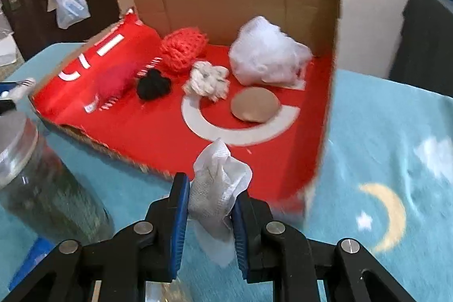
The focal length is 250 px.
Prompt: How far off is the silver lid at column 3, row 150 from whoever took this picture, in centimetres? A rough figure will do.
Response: 10 centimetres.

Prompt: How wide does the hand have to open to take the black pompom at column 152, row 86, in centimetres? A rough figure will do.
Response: 4 centimetres.

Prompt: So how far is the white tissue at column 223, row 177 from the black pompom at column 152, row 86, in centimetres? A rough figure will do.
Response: 21 centimetres.

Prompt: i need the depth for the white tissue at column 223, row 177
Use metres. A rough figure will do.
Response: 0.10 metres.

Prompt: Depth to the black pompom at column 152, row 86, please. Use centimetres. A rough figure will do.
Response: 30 centimetres.

